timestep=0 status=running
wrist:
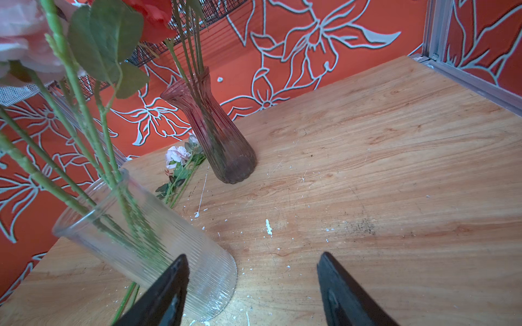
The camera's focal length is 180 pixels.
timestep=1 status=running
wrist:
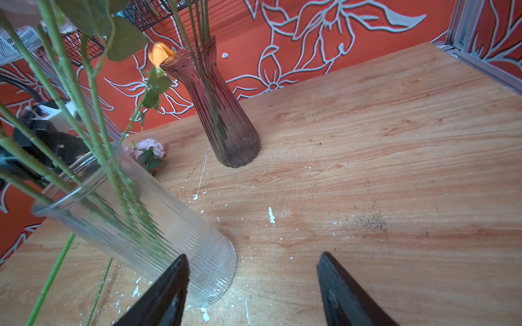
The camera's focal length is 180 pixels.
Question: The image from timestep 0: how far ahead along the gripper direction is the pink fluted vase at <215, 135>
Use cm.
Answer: approx. 28 cm

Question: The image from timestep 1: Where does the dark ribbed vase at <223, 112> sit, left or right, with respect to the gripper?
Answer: left

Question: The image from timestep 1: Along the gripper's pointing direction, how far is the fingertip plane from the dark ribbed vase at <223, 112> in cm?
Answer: approx. 27 cm

